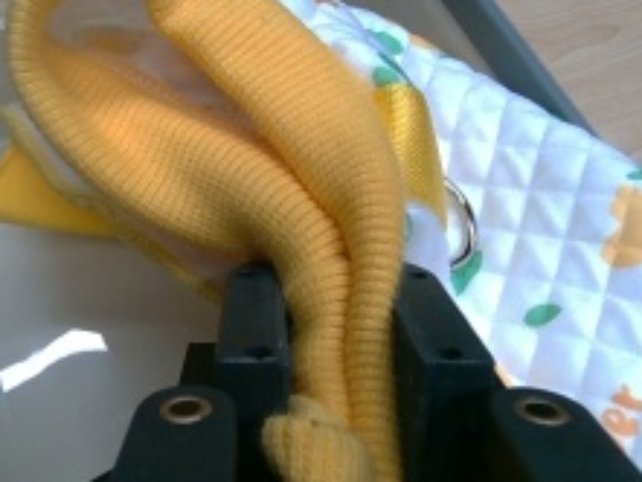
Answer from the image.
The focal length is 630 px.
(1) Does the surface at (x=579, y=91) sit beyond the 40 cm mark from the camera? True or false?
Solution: false
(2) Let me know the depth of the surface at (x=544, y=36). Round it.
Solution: 32 cm
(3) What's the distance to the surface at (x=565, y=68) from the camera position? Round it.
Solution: 31 cm
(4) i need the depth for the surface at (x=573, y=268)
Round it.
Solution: 11 cm
